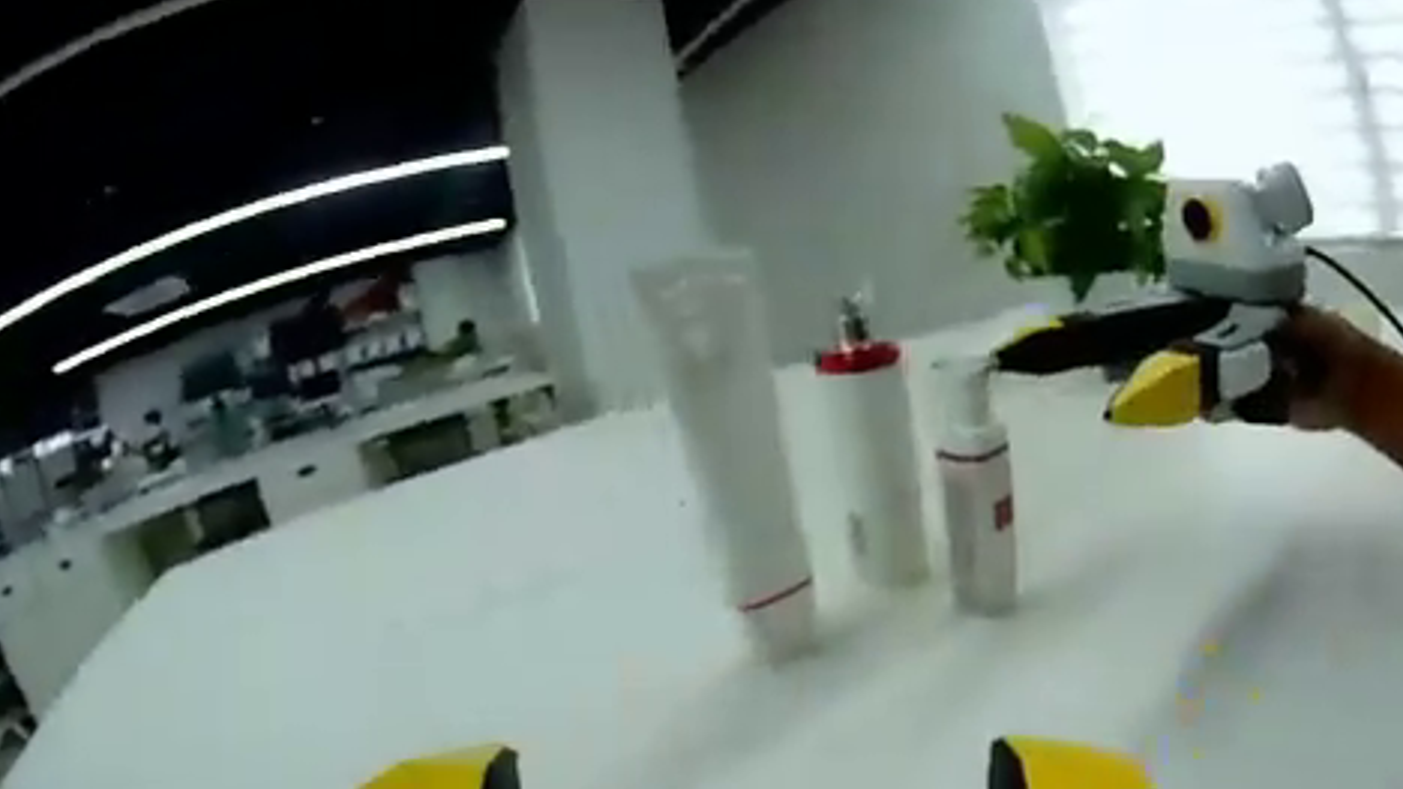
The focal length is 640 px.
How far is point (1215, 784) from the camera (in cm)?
14.9
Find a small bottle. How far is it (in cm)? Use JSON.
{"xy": [975, 466], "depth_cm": 26.9}
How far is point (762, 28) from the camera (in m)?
3.151
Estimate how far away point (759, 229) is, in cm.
371.0
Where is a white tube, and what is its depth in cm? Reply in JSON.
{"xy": [702, 304], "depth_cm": 25.6}
